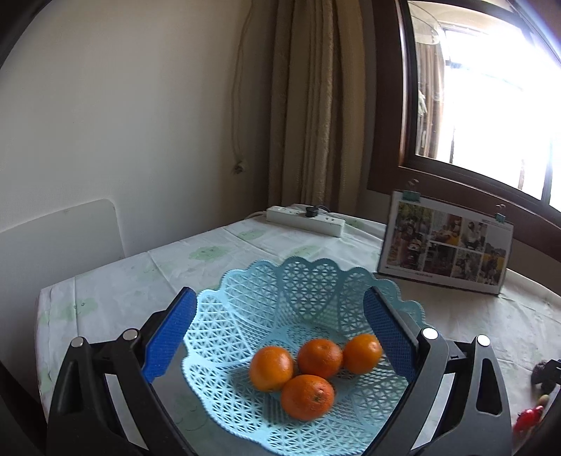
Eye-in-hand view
> nearer the camera? the spot at (121, 188) or the spot at (285, 131)
The spot at (121, 188)
> The spot at (245, 324) to the spot at (222, 220), how far, in cm? Don't use digits.
Sixty-four centimetres
> depth from camera for the spot at (409, 101)
Give it in cm. Don't use digits.
Sixty-four centimetres
> the spot at (326, 392) or the spot at (337, 349) nearer to camera
The spot at (326, 392)
